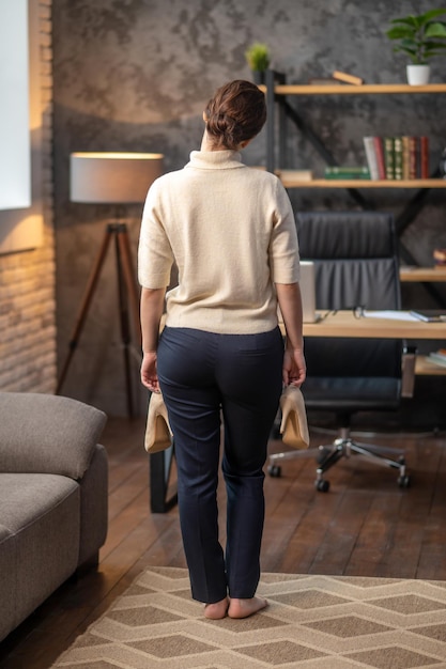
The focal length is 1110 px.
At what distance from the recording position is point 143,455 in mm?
5320

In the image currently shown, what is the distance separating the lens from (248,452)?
3.13 metres

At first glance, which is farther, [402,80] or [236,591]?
[402,80]

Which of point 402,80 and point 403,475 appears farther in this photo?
point 402,80

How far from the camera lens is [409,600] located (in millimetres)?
3393

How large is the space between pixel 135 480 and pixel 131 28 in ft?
8.37

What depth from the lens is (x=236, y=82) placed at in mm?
2955

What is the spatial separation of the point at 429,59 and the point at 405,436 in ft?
6.41

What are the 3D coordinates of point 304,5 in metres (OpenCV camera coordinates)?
(0.42, -1.72, 5.78)

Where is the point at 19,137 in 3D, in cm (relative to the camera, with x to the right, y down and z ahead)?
(-105, -102, 573)

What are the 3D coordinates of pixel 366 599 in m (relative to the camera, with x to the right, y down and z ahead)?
(0.44, 0.81, 3.41)

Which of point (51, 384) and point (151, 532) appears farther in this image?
point (51, 384)

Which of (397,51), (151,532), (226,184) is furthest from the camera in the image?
(397,51)

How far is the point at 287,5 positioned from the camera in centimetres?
580

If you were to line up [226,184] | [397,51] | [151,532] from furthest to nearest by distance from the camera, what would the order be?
[397,51]
[151,532]
[226,184]

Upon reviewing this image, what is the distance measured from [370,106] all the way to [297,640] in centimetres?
346

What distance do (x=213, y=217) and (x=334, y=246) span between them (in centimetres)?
214

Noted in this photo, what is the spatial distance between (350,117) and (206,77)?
2.62 ft

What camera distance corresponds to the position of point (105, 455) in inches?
143

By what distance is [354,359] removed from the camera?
5.12 m

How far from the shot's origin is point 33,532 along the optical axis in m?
3.04

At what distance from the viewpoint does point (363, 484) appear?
15.8 ft

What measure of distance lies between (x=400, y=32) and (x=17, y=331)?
243 cm
